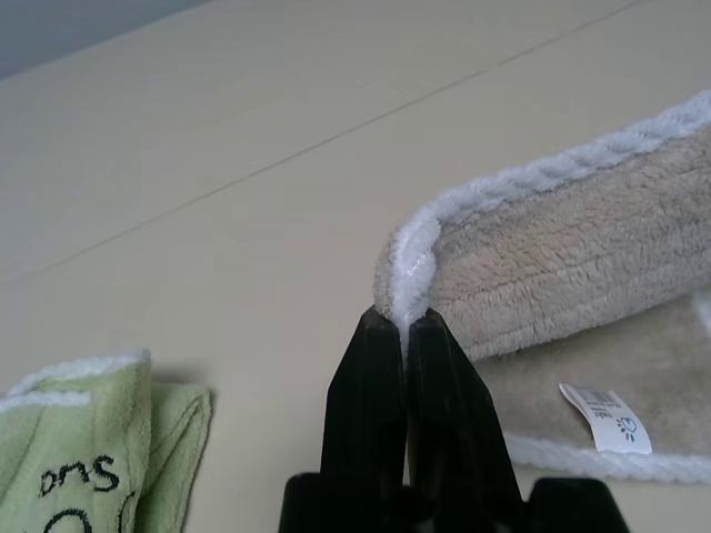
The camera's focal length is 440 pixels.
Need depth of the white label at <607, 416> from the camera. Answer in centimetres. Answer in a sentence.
Along the camera's viewing axis, the white label at <607, 416> is 17.8 cm out.
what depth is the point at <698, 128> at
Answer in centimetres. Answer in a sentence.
The point at <698, 128> appears at a camera distance of 13.0 cm.
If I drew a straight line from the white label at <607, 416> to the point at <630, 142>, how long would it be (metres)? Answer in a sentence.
The segment joining the white label at <607, 416> and the point at <630, 142> has a length of 0.112 m.
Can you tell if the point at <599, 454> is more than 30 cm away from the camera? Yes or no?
no
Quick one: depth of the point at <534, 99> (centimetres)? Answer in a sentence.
The point at <534, 99> appears at a camera distance of 36.8 cm.
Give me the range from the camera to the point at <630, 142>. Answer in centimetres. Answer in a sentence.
The estimated depth of the point at <630, 142> from the camera is 12.9 cm.
